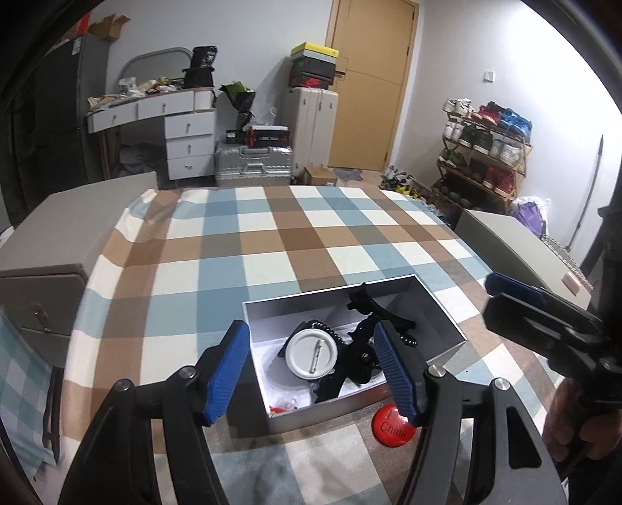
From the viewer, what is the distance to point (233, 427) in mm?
159

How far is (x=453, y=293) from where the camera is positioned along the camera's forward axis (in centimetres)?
33.1

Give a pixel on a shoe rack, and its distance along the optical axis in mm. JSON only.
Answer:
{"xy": [486, 155], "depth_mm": 1091}

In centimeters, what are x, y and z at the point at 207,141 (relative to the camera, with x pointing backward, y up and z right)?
(-133.1, 82.7, -69.1)

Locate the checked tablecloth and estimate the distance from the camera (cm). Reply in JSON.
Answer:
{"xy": [272, 241], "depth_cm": 37.2}

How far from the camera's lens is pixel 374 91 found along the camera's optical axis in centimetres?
179.0

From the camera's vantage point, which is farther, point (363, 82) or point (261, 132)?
point (363, 82)

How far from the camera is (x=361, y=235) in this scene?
41.9 centimetres

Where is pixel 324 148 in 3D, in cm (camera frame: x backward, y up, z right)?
(-157.5, 84.5, 9.1)

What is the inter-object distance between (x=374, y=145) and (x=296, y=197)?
2108 millimetres

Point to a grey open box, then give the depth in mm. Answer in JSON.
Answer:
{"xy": [444, 317], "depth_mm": 206}

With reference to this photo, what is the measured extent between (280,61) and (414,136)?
1.46 metres

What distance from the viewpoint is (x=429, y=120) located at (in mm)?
1737

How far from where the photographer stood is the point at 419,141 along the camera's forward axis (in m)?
1.95

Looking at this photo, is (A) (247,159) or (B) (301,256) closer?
(B) (301,256)

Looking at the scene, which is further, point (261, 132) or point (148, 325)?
point (261, 132)

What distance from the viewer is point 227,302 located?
26.5 centimetres

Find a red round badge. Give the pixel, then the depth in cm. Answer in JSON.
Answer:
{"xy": [391, 426], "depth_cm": 16.8}

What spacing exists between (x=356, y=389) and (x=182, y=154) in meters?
1.68

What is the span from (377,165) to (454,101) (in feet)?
3.98

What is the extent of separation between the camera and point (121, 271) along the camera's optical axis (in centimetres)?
26.8
